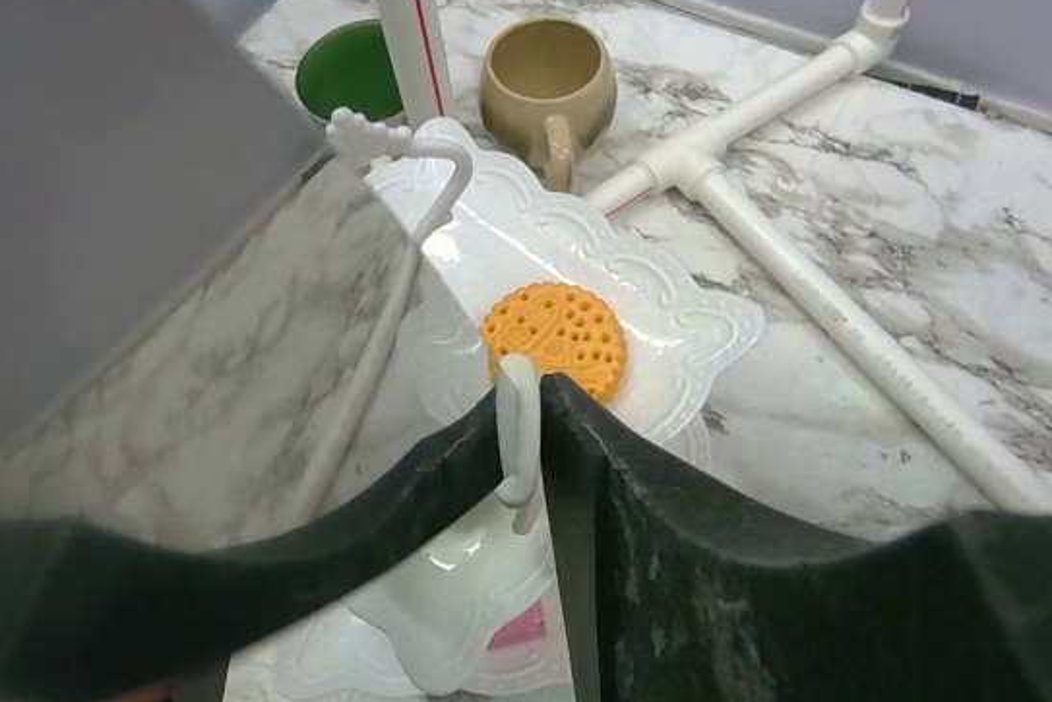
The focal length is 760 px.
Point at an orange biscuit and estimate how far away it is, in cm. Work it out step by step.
Position in the image: (551, 322)
Opposite edges: (485, 321), (627, 352)
Apparent span = sqrt((627 - 485)^2 + (352 - 321)^2) = 145 px
Real span: about 4.6 cm
Distance from the camera = focal length * real span / apparent span = 760 * 4.6 / 145 = 24.1 cm
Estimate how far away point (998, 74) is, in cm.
56.8
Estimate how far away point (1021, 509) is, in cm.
41.6
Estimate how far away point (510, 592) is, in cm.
21.2
